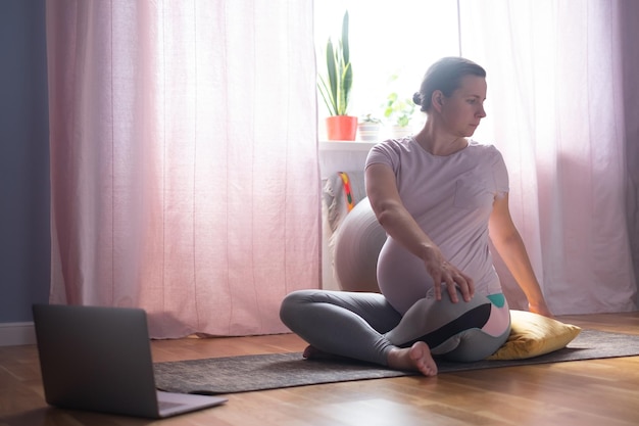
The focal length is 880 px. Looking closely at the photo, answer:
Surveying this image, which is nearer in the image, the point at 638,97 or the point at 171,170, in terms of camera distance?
the point at 171,170

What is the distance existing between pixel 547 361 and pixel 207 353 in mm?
977

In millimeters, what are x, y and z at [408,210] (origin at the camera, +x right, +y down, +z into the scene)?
(237, -5, 2328)

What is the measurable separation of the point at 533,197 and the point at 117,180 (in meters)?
1.83

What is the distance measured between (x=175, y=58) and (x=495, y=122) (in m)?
1.48

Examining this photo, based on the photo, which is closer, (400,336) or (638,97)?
(400,336)

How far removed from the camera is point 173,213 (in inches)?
122

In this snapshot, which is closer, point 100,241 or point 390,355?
point 390,355

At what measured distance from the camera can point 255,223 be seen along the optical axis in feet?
10.6

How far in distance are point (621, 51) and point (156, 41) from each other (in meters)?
2.23

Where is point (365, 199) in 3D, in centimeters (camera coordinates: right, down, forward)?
(17, -5, 325)

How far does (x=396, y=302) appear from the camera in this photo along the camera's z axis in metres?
2.32

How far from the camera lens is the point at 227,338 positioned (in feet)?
10.2

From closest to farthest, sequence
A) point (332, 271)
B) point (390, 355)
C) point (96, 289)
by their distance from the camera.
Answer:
point (390, 355)
point (96, 289)
point (332, 271)

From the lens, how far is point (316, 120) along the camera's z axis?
336cm

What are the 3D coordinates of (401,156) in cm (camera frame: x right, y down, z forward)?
(22, -15, 235)

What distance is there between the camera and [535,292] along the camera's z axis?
8.14 feet

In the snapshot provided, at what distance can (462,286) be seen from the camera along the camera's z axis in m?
1.96

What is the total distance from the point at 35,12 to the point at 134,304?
107 centimetres

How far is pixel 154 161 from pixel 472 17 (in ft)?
5.19

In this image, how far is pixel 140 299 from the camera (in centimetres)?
305

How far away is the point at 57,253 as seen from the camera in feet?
9.61

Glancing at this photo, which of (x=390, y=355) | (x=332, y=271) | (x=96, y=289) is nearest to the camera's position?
(x=390, y=355)
